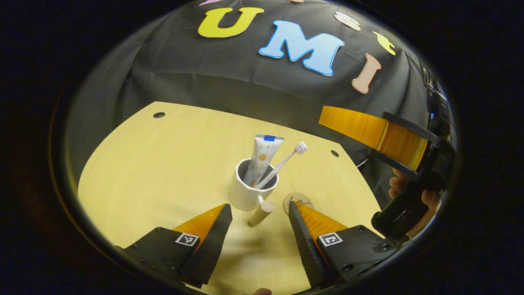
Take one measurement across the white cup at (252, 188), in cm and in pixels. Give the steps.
Real size ≈ 7.5 cm
Opposite edges: (232, 176), (267, 197)
Size in pixels = sqrt((267 - 232)^2 + (197 - 176)^2) = 41 px
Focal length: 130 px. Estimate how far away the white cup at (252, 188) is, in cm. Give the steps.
Depth = focal length * real size / size in pixels = 130 * 7.5 / 41 = 23.8 cm
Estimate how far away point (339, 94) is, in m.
0.55
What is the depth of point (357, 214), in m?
0.39
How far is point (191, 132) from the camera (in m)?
0.43
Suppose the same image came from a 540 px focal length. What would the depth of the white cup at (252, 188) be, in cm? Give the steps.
Depth = focal length * real size / size in pixels = 540 * 7.5 / 41 = 98.8 cm
